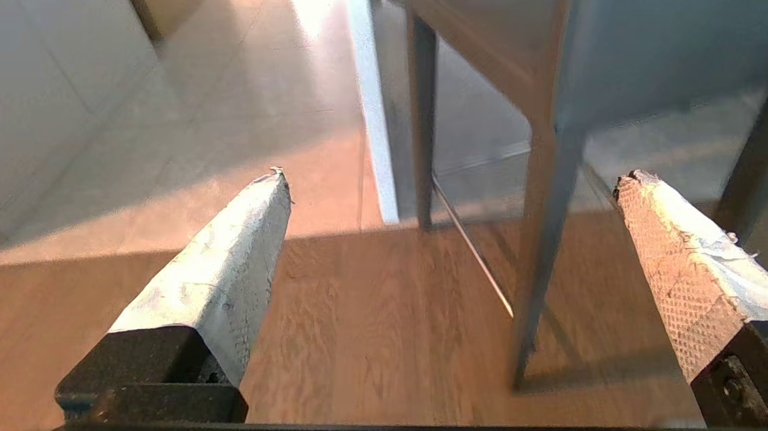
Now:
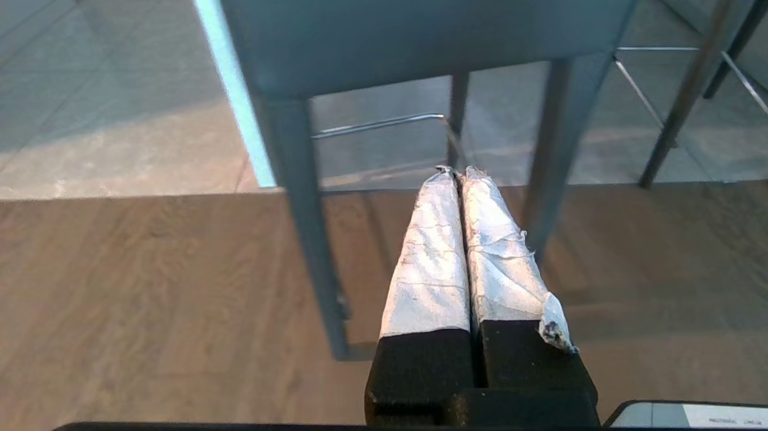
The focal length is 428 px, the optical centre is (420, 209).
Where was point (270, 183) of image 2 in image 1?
[393, 218]
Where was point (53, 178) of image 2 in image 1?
[181, 227]
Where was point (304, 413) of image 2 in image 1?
out of view
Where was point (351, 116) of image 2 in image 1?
[451, 147]
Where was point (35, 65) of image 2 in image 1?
[136, 121]
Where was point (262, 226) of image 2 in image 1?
[396, 262]
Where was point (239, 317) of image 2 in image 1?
[400, 355]
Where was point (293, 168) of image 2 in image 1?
[560, 203]
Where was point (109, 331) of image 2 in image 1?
[274, 377]
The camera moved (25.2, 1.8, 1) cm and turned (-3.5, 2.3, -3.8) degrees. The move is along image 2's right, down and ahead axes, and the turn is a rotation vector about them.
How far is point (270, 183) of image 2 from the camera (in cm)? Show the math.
In image 1: (393, 218)
Lens distortion: small
Corrected for the turn = (393, 218) rotated by (3.5, -2.3, 3.8) degrees = (376, 189)
Parallax in x = 376 - 270 = 106 px
Pixels from centre = 376 - 420 = -44 px
Depth = (focal length * move right - pixels from centre * move ahead) / parallax = (428 * 25.2 - (-44) * 1) / 106 = (10785.6 - (-44)) / 106 = 10829.6 / 106 = 102.2 cm
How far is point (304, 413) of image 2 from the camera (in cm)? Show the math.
In image 1: out of view, so can't triangulate
Estimated depth ≈ 68.4 cm
